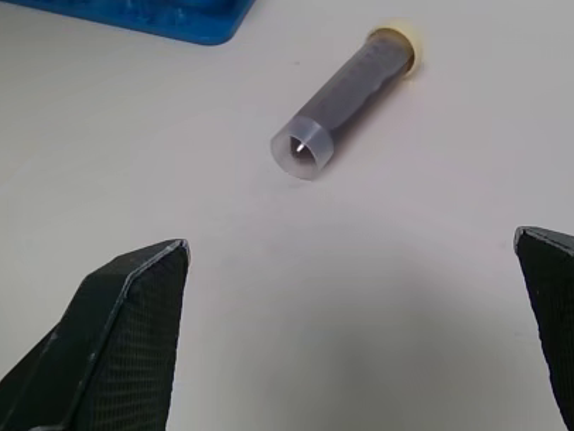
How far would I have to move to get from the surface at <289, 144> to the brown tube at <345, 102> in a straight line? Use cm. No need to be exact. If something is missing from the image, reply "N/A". 4 cm.
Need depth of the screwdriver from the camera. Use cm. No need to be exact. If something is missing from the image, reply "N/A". N/A
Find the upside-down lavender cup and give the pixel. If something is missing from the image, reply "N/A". N/A
